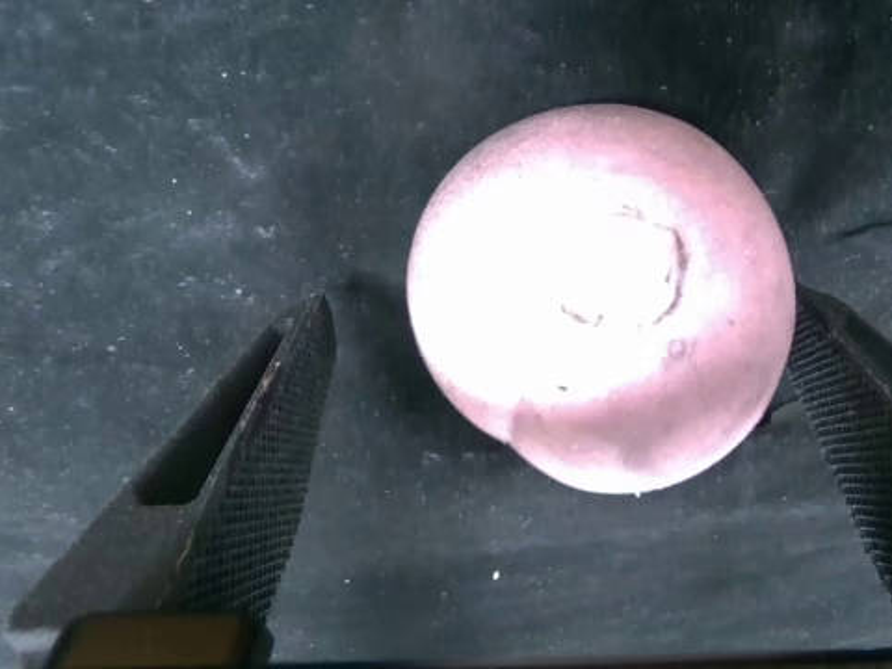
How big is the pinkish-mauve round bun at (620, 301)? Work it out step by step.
Physical span ~ 6.3 cm
Opposite edges: (444, 179), (766, 402)
Apparent span = sqrt((766 - 444)**2 + (402 - 179)**2) = 392 px
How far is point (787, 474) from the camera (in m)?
0.190
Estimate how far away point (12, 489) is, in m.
0.169
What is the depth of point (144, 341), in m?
0.139
